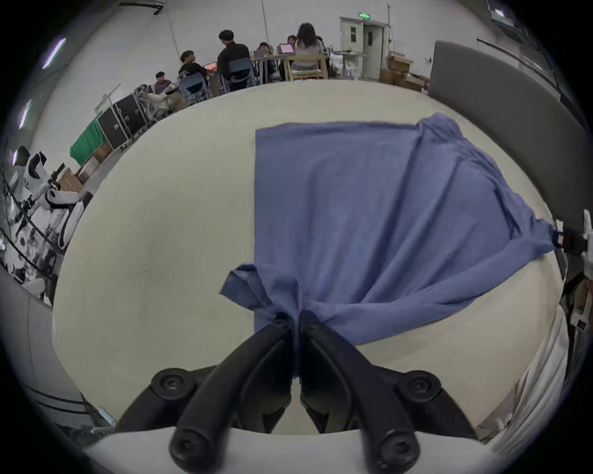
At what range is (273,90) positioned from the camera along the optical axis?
66.8 cm

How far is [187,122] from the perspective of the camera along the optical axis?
1.885ft

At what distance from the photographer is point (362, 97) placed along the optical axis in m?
0.536

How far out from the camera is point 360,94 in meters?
0.564

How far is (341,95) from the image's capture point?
54.6 centimetres

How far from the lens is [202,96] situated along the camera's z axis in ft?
7.887

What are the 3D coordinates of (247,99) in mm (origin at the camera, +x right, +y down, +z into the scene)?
(-219, -621, 610)

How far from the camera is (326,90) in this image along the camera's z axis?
60.8 centimetres

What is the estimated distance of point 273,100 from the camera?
546 mm

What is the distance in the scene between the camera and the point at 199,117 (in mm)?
581
